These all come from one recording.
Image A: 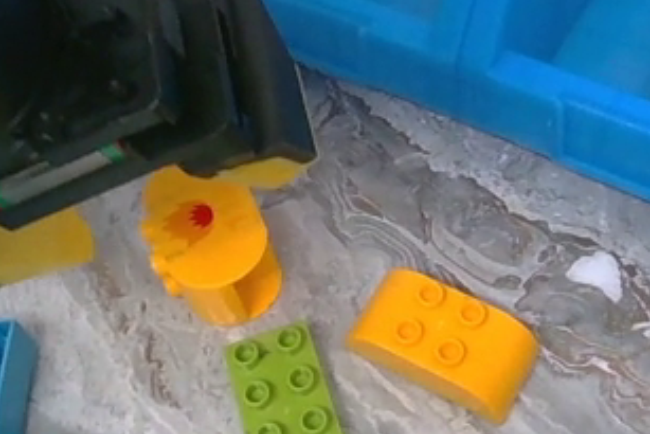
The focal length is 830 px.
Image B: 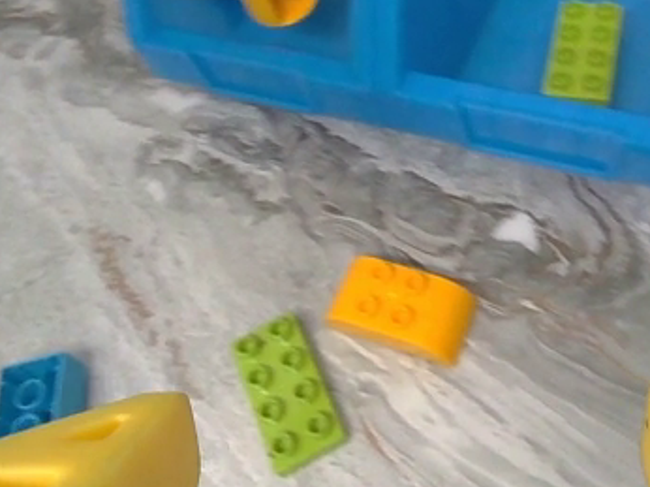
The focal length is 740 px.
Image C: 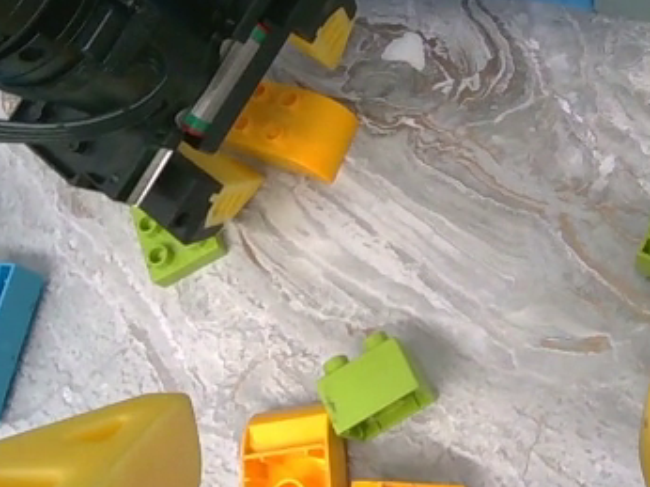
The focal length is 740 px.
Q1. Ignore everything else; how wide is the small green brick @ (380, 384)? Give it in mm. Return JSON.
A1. {"value_mm": 32}

